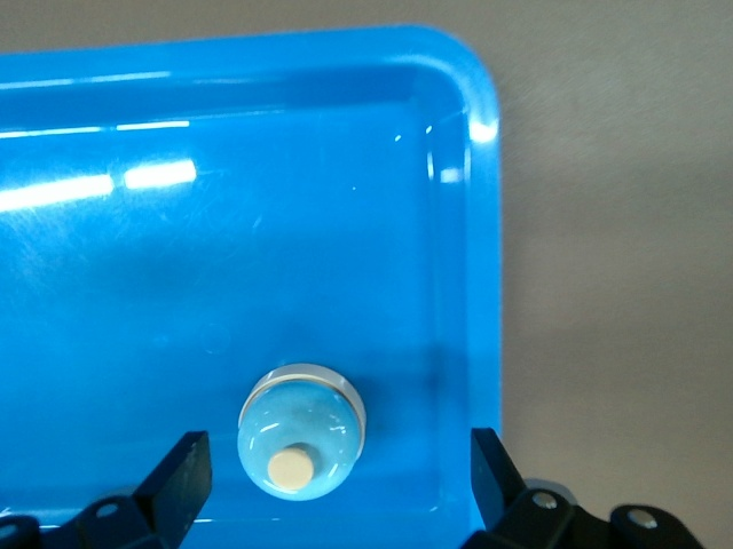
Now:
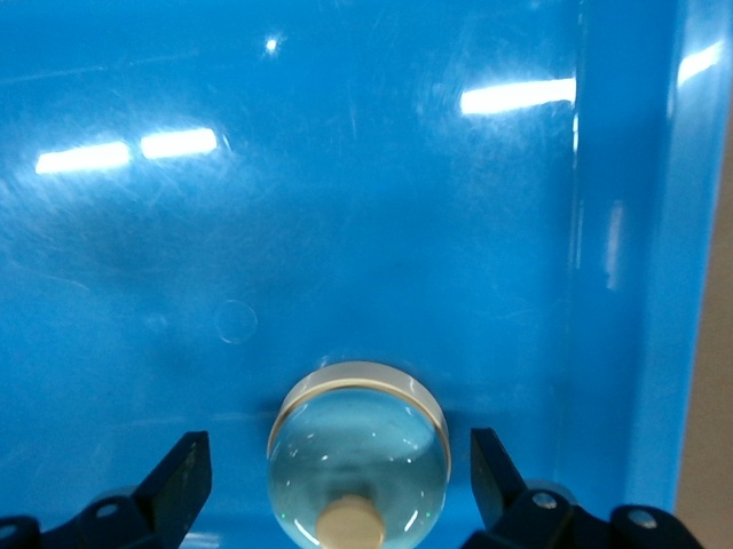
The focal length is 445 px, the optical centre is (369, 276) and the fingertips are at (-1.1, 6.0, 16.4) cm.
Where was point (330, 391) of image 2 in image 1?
[280, 383]
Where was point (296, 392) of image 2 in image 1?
[257, 386]
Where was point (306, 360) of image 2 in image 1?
[264, 364]
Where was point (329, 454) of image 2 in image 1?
[279, 423]
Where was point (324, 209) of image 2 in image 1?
[275, 249]
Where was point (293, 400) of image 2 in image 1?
[255, 391]
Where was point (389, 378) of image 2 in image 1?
[321, 373]
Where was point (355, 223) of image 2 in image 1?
[295, 261]
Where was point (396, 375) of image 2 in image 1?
[326, 372]
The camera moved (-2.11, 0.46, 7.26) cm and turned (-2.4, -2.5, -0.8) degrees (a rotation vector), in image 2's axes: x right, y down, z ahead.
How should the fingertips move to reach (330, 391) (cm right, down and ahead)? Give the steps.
Same point in image 1: (280, 383)
Lens distortion: small
Without the rotation = (280, 383) rotated by (2.4, 2.5, 0.8) degrees = (299, 362)
Shift in x = 299 - 330 = -31 px
Pixels from centre = 299 - 369 = -70 px
Depth = (focal length * move right - pixels from centre * move ahead) / shift = (445 * (-2.11) - (-70) * 7.26) / (-31) = (-938.95 - (-508.2)) / (-31) = -430.75 / (-31) = 13.9 cm
Right of the camera = (x - centre x) * depth / focal length = (330 - 369) * 13.9 / 445 = -1.2 cm
Down from the camera = (y - centre y) * depth / focal length = (391 - 276) * 13.9 / 445 = 3.6 cm
Offset = (right, down, depth) - fingertips = (-1.2, 3.6, 13.9) - (-1.1, 6.0, 16.4) = (-0.1, -2.4, -2.5) cm
Would the fingertips close on that exact spot? no
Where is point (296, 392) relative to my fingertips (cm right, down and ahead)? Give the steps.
Same point in image 1: (257, 386)
Lens distortion: small
Without the rotation = (257, 386) rotated by (2.4, 2.5, 0.8) degrees = (277, 364)
Shift in y = 364 - 392 = -28 px
Pixels from centre = 364 - 276 = 88 px
Depth = (focal length * move down - pixels from centre * move ahead) / shift = (445 * 0.46 - 88 * 7.26) / (-28) = (204.7 - 638.88) / (-28) = -434.18 / (-28) = 15.5 cm
Right of the camera = (x - centre x) * depth / focal length = (296 - 369) * 15.5 / 445 = -2.5 cm
Down from the camera = (y - centre y) * depth / focal length = (392 - 276) * 15.5 / 445 = 4.0 cm
Offset = (right, down, depth) - fingertips = (-2.5, 4.0, 15.5) - (-1.1, 6.0, 16.4) = (-1.4, -2.0, -0.9) cm
Would the fingertips close on that exact spot? no
